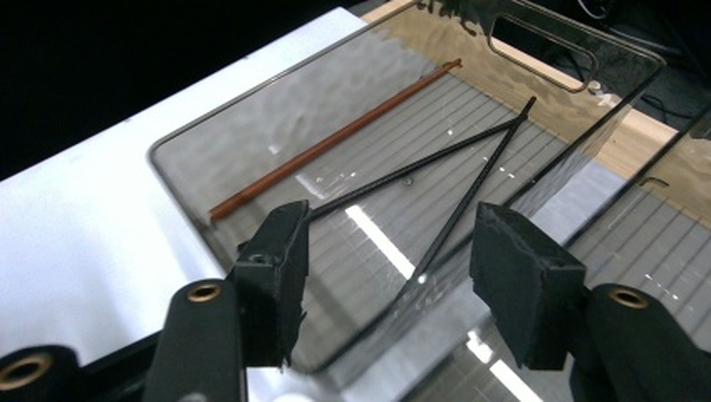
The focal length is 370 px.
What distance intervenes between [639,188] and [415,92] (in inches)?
7.06

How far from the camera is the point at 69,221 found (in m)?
0.274

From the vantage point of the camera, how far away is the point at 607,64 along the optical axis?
235 mm

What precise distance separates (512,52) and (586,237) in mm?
154

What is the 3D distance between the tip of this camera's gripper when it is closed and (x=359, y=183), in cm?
15.7

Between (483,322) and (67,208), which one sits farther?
(67,208)

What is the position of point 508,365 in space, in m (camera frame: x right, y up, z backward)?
(0.083, -0.088, -0.194)

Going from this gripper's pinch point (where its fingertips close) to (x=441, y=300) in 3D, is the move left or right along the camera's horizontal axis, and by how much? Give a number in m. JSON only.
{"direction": "right", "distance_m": 0.043}

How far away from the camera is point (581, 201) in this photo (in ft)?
0.804

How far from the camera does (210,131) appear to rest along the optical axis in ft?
0.728

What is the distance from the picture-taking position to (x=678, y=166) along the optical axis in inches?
9.12

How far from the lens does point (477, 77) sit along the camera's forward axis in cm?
31.5

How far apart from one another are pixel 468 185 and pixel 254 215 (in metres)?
0.155

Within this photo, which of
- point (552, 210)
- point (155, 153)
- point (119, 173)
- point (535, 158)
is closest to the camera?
point (155, 153)

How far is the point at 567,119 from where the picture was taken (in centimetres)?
27.4

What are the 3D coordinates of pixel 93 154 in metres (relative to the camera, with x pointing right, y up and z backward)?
(-0.225, 0.040, -0.311)

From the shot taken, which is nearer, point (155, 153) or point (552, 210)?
point (155, 153)

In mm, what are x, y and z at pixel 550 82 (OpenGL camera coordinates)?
(147, 89, -272)

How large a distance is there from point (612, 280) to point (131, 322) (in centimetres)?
29.5

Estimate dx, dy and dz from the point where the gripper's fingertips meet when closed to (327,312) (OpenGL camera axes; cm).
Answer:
(-2.5, -6.0, -10.7)

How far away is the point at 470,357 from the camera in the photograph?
198mm

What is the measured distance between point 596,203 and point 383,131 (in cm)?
15.9

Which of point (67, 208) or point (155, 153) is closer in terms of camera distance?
point (155, 153)

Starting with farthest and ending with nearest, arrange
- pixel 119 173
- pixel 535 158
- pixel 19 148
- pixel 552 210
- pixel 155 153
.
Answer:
1. pixel 19 148
2. pixel 119 173
3. pixel 535 158
4. pixel 552 210
5. pixel 155 153

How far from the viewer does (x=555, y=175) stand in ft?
0.645

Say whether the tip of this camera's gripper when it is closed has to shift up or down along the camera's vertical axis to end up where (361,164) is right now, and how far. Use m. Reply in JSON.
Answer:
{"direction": "up", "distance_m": 0.034}

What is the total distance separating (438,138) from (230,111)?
0.155 meters
